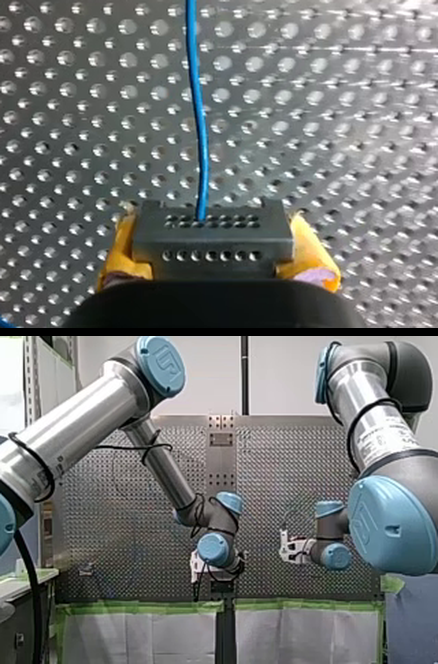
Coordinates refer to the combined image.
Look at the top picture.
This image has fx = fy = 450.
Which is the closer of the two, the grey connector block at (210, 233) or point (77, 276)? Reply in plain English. The nearer one is the grey connector block at (210, 233).
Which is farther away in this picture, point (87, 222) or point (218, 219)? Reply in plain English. Point (87, 222) is farther.
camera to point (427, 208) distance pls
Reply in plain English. It's about 0.309 m away.
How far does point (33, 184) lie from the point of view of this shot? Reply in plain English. 0.315 m or so.
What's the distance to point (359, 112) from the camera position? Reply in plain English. I'd estimate 0.291 m.
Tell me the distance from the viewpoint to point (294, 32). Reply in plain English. Depth: 0.277 m.
